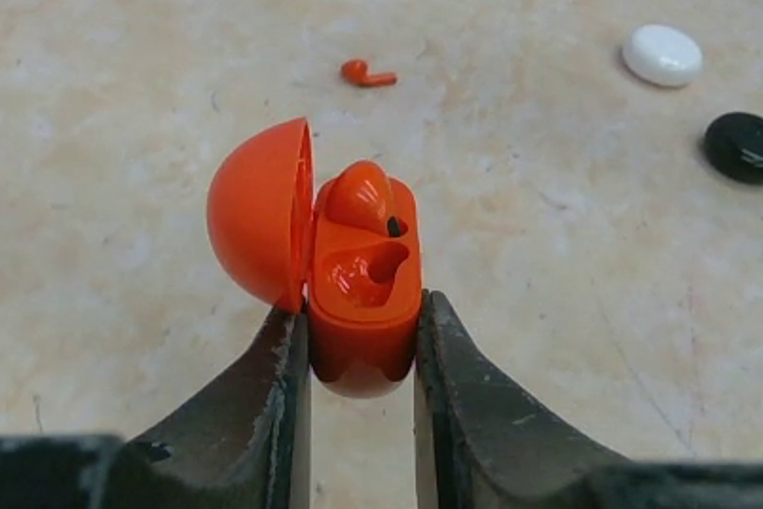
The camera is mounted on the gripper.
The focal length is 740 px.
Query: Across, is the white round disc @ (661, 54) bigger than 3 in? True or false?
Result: False.
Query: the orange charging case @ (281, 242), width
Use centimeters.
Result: About 4.6 cm.
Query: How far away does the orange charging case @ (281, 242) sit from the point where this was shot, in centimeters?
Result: About 11.9 cm.
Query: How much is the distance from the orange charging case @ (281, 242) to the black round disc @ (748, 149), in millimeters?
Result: About 371 mm.
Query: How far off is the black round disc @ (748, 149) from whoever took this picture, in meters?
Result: About 0.410 m.
